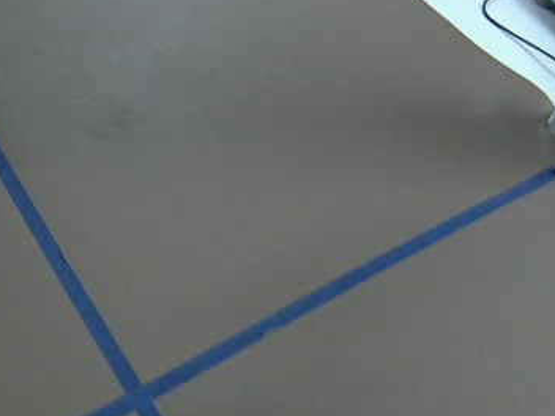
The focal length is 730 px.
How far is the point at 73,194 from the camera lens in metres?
0.44

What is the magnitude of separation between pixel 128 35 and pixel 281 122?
139 millimetres

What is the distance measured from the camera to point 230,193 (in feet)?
1.54

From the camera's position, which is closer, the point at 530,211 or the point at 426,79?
the point at 530,211

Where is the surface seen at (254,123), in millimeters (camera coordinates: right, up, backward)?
(-16, 60, -516)

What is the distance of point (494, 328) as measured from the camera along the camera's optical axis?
44.7 cm

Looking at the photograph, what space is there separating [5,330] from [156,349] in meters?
0.08

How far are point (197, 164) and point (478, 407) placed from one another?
22.4 centimetres

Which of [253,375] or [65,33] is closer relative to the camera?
[253,375]

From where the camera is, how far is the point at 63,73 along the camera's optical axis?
50.9 cm

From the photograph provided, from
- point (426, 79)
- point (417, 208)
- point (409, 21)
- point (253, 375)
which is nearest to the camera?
point (253, 375)

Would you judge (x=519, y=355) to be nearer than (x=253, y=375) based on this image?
No

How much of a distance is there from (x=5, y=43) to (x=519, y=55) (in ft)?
1.83

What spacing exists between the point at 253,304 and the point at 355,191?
0.391ft

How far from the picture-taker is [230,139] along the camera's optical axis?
501mm

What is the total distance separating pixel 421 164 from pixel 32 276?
0.910 ft

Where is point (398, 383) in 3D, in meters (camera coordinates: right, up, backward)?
(0.066, -0.097, -0.409)

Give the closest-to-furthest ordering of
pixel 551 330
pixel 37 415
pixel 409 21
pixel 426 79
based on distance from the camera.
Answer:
pixel 37 415
pixel 551 330
pixel 426 79
pixel 409 21

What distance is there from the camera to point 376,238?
1.547ft

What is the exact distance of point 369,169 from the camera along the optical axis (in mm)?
511

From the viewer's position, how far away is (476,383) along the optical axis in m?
0.42

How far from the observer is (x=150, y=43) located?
1.799ft

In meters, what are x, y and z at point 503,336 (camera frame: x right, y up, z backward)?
(0.133, -0.076, -0.445)
